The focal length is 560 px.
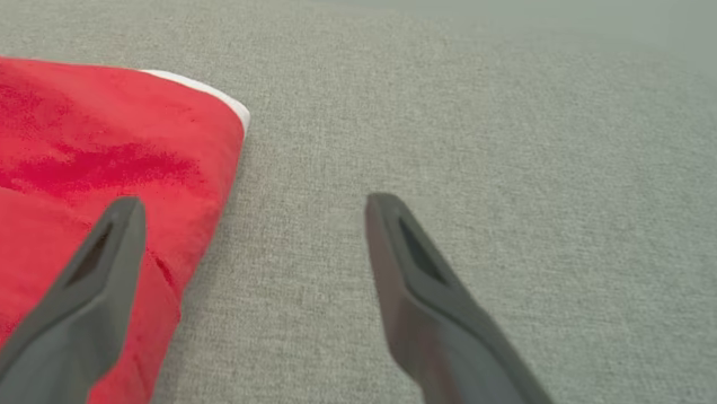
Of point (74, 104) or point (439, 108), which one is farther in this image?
point (439, 108)

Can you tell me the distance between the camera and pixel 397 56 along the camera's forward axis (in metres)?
0.339

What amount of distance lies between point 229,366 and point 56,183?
0.090m

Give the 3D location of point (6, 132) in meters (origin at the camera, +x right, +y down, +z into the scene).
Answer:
(-0.129, -0.025, 0.182)

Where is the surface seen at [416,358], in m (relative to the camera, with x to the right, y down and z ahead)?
(0.008, 0.023, 0.088)

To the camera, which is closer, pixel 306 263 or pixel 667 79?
pixel 306 263

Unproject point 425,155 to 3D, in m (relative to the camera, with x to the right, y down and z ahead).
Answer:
(0.031, -0.023, 0.278)

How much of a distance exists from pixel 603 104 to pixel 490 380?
12.23 inches

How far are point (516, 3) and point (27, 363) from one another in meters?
0.725

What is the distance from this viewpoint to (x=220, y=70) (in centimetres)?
29.1

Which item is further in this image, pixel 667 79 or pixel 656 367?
pixel 667 79

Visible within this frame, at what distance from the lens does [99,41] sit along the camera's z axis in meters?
0.288

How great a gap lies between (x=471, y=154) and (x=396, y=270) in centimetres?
20.1

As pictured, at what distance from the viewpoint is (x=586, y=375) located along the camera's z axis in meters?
0.216

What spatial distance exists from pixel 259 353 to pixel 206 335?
19mm

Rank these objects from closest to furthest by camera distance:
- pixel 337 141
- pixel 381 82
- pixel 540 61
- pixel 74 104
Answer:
1. pixel 74 104
2. pixel 337 141
3. pixel 381 82
4. pixel 540 61

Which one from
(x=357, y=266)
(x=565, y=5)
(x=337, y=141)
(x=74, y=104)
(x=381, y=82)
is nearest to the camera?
(x=74, y=104)

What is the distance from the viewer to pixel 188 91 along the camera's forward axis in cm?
22.2

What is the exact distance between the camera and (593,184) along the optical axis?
29.3 centimetres

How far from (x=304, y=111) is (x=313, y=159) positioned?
36 mm

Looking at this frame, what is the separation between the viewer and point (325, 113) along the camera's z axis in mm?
283

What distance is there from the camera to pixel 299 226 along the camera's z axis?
22.8cm

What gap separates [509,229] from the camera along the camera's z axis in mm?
256
